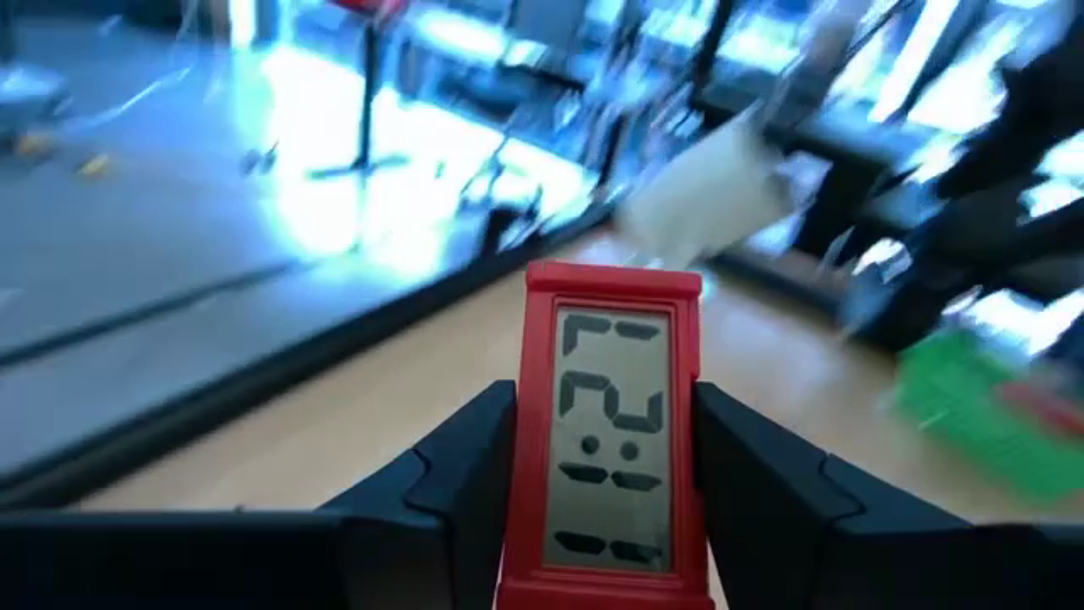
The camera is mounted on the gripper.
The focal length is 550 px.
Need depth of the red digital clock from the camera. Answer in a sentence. Its depth is about 91 millimetres.
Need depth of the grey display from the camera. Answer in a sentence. Its depth is about 93 millimetres.
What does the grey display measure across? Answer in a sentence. I'd put it at 21 millimetres.
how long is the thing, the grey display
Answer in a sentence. That's around 44 millimetres.
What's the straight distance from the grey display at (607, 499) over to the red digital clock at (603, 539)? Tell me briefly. Approximately 6 millimetres.
